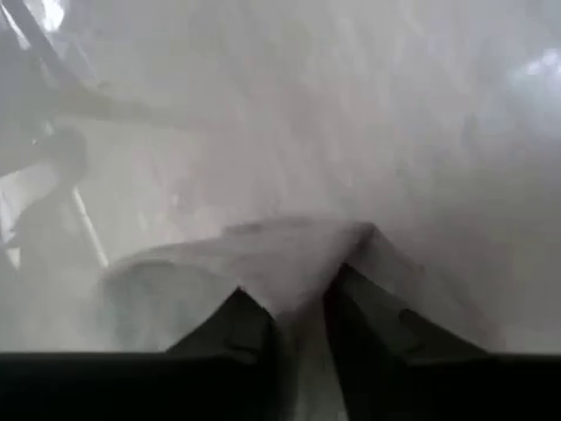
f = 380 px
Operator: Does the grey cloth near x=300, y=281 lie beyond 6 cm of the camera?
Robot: Yep
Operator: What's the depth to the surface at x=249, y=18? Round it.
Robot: The surface at x=249, y=18 sits about 19 cm away.
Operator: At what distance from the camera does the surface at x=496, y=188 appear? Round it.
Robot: Maybe 13 cm.
